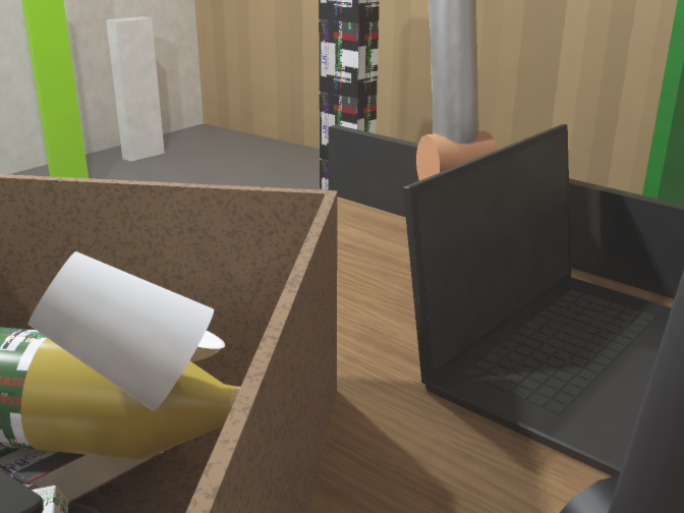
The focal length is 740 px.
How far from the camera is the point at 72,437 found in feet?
1.736

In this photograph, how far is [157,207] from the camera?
0.705 metres

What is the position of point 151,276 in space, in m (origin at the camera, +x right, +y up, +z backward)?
(-0.188, -0.020, -0.736)

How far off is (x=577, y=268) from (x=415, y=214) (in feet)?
1.411

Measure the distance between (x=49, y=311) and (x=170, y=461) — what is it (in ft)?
0.850

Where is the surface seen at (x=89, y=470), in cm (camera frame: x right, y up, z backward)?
(-19.1, -16.2, -56.7)

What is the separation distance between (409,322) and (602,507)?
0.488m

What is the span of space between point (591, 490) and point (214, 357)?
1.414 ft

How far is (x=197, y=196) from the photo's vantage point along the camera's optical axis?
2.282ft

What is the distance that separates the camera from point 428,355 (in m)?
0.762

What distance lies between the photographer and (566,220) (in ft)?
3.181

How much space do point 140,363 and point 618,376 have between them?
0.527 metres

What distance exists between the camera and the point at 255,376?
1.328 ft

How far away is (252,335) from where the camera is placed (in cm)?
75.0

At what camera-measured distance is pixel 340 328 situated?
2.937 feet

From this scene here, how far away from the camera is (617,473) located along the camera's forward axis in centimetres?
64.7

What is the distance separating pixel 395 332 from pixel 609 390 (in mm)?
254

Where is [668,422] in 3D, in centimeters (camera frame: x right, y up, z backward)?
(16.4, -8.4, -36.6)
